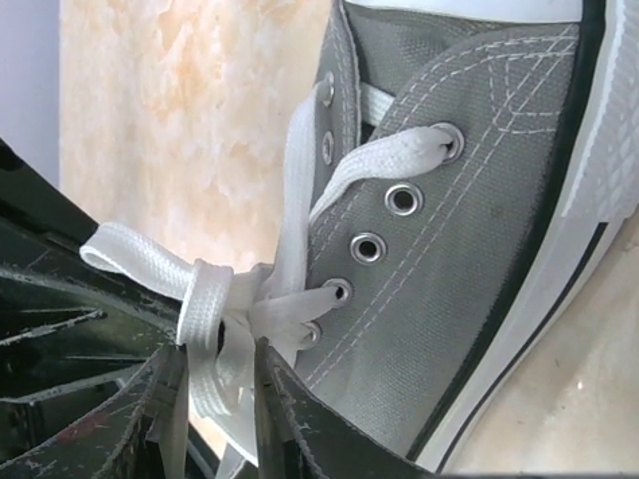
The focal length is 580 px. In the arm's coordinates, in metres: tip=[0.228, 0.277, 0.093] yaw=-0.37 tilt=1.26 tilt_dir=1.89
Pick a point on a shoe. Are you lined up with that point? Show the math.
Shoe: pixel (476, 129)
Where the gripper would land if it went straight down: (228, 357)
Error right in the image ≈ 0.044 m
Error up in the image ≈ 0.053 m
Image right, in the arm's axes = (cos(yaw), sin(yaw)) = (cos(-0.37), sin(-0.37)) = (0.932, -0.362)
Image up, in the arm's axes = (-sin(yaw), cos(yaw)) = (0.362, 0.932)
Move = error right × image right + error up × image up = 0.044 × (0.932, -0.362) + 0.053 × (0.362, 0.932) = (0.060, 0.033) m
Target = tip + move = (0.228, 0.277) + (0.060, 0.033) = (0.288, 0.310) m
Length of the move = √(0.060² + 0.033²) = 0.068 m
Lined up (within 0.02 m)? 0.068 ≥ 0.02, so no
